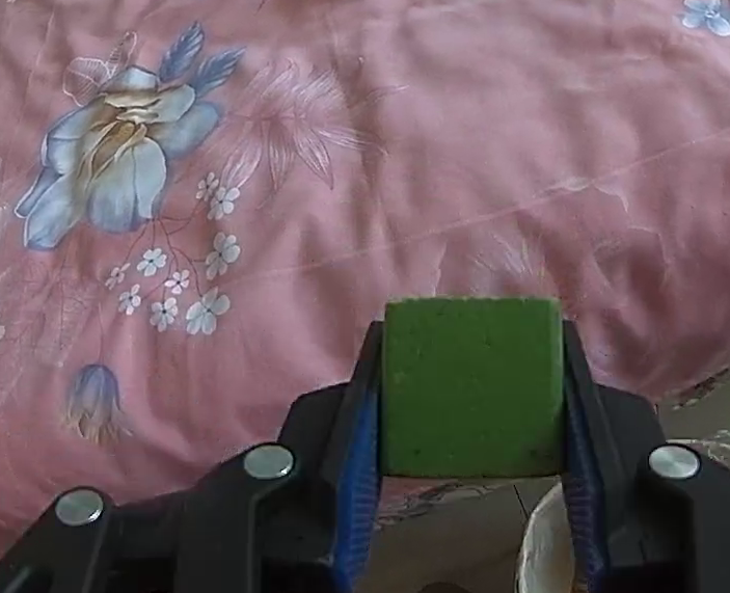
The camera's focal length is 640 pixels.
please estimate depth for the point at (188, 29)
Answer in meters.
0.540 meters
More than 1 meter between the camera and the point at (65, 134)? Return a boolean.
False
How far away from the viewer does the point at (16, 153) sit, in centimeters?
54.8 centimeters
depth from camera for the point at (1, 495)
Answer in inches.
14.8 inches
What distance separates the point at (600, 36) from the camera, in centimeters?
37.4 centimeters
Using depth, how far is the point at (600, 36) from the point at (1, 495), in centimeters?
51.8 centimeters
